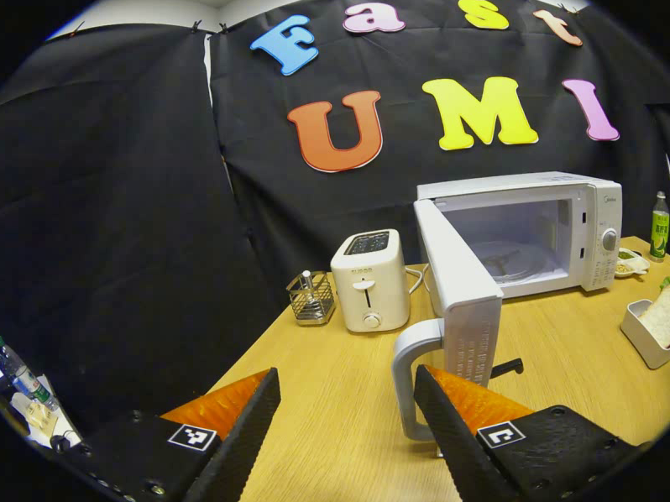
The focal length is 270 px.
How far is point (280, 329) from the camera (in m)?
0.536
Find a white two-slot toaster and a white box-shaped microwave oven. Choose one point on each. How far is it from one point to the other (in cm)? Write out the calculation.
White two-slot toaster: pixel (367, 261), depth ≈ 42.9 cm
White box-shaped microwave oven: pixel (535, 219), depth ≈ 52.8 cm
Gap in the image plane ≈ 42.7 cm
Depth gap = 52.8 − 42.9 = 9.9 cm
Distance = √(gap in the image plane² + depth gap²) = √(42.7² + 9.9²) = 43.8 cm
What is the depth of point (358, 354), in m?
0.418
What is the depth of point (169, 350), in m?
0.592
